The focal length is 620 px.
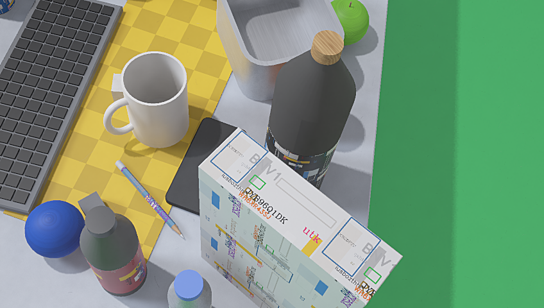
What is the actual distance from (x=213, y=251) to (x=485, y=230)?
3.239 ft

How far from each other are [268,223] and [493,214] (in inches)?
45.17

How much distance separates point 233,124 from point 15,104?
1.007 feet

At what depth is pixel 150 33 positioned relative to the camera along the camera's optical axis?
959 millimetres

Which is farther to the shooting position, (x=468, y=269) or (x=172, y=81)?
(x=468, y=269)

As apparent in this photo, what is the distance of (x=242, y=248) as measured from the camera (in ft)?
2.141

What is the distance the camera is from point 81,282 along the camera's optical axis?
2.553ft

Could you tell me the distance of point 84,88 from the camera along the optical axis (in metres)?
0.888

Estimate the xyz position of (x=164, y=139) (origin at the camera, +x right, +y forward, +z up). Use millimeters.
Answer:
(-148, 851, 20)

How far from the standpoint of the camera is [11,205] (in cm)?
79.8

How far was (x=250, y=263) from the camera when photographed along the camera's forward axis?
672 mm

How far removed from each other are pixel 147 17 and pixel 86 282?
42.6 cm

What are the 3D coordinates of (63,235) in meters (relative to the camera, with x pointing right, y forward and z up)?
(-0.249, 0.737, -0.097)

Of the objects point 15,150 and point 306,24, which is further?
point 306,24

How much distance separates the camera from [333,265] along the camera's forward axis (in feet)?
1.753

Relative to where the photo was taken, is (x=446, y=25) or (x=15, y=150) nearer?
(x=15, y=150)

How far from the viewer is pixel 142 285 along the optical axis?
30.73 inches
